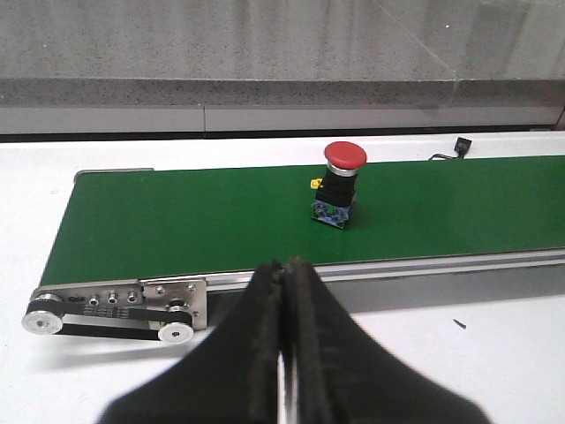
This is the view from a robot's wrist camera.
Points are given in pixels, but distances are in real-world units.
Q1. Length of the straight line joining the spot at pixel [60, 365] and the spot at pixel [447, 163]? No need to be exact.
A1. 0.44 meters

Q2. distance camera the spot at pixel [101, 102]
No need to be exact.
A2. 0.59 meters

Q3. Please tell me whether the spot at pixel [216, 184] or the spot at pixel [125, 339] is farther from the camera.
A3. the spot at pixel [216, 184]

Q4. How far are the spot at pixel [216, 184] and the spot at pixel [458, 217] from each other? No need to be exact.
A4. 0.25 meters

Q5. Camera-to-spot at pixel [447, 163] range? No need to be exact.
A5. 0.52 meters

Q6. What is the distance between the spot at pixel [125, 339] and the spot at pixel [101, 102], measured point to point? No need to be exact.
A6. 0.34 meters

